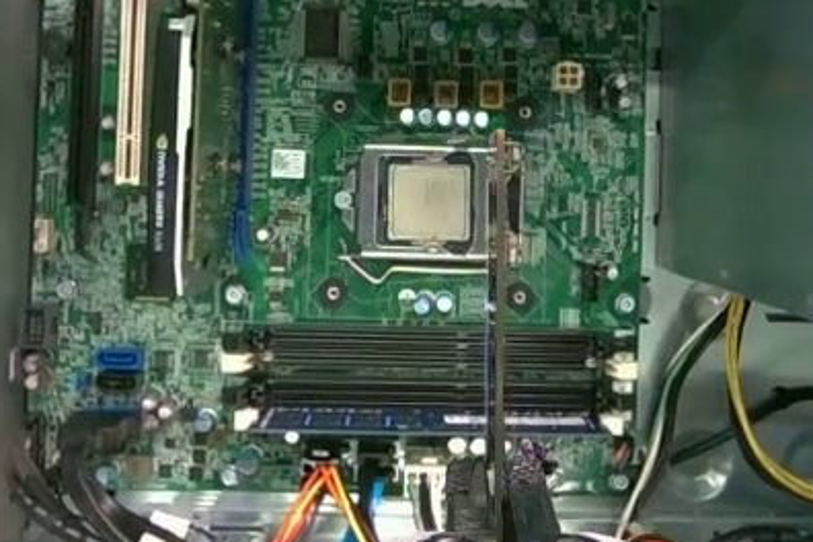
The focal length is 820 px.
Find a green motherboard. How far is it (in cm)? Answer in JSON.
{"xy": [280, 91], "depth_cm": 32.7}
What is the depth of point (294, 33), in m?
0.33
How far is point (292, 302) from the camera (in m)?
0.33
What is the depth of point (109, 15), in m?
0.32
